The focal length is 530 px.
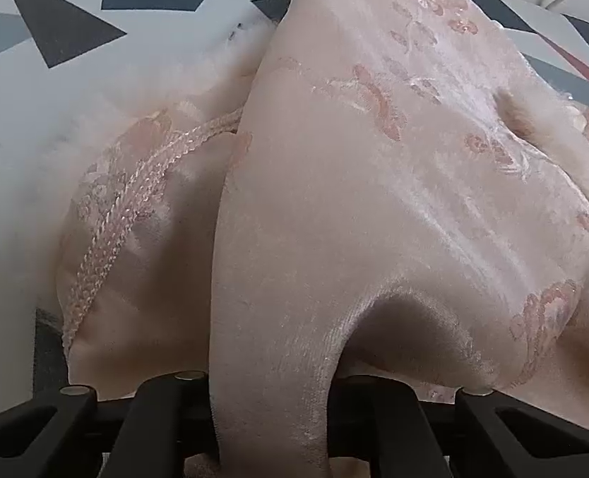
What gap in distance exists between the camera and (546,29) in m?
0.458

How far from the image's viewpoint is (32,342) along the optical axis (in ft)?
0.593

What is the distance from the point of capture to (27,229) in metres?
0.207

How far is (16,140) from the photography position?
0.233 meters

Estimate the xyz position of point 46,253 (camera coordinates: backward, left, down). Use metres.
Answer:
(-0.203, 0.104, 0.007)

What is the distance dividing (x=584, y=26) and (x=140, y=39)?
48.8 centimetres

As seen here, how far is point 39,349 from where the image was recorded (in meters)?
0.180

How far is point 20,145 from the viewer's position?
0.232 m

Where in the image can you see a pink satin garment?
[414,158]

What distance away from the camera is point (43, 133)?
0.786ft

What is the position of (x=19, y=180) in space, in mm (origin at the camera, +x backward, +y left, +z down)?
(-220, 128, -27)

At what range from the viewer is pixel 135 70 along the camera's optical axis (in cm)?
27.8
